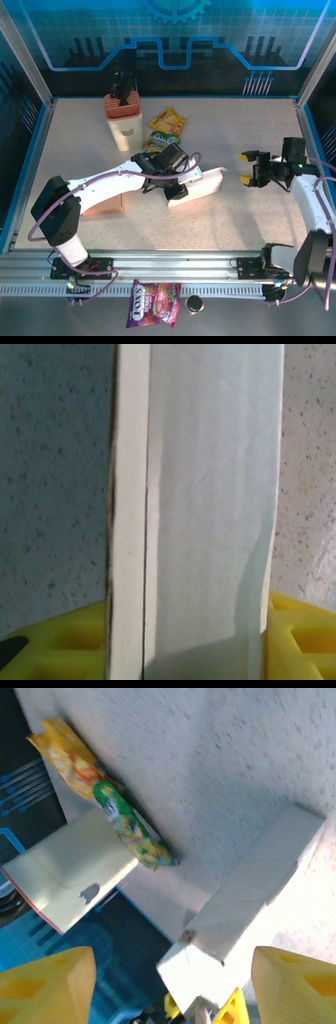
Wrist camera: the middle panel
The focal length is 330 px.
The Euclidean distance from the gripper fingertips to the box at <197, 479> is 4.6 centimetres.
